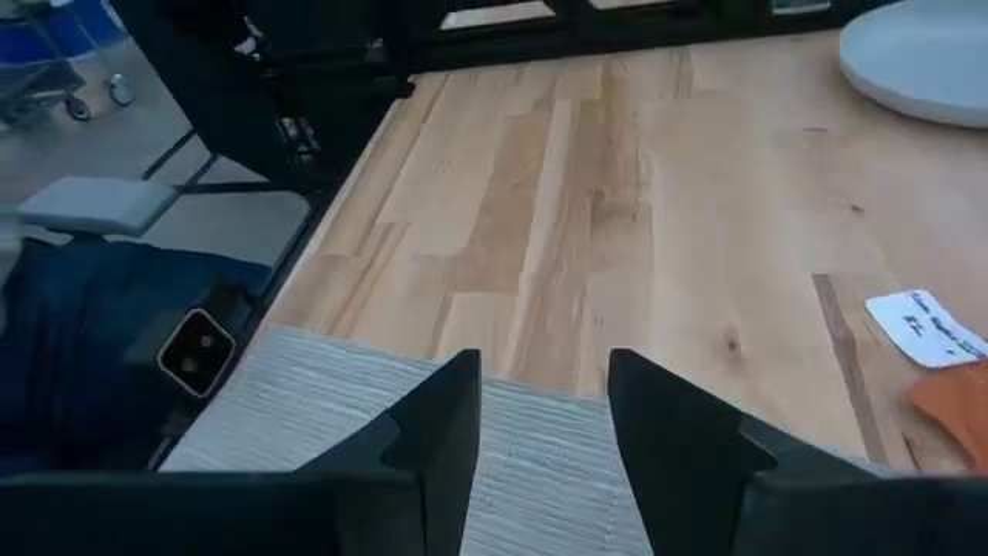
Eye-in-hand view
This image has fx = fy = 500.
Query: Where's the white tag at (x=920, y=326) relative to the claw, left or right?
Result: right
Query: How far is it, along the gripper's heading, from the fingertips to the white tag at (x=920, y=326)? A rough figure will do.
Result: 6 in
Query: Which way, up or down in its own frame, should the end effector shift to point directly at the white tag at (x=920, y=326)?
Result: down
